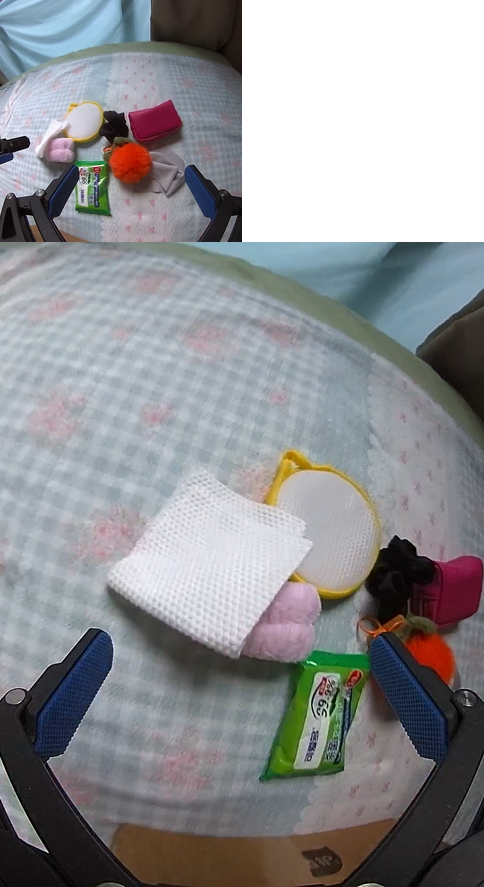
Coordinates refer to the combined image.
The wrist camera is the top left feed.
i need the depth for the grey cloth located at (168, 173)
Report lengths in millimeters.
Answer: 215 mm
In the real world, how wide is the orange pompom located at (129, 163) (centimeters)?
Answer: 7.1 cm
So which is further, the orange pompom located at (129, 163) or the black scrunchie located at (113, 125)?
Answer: the black scrunchie
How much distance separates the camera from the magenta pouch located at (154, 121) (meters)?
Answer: 0.233 m
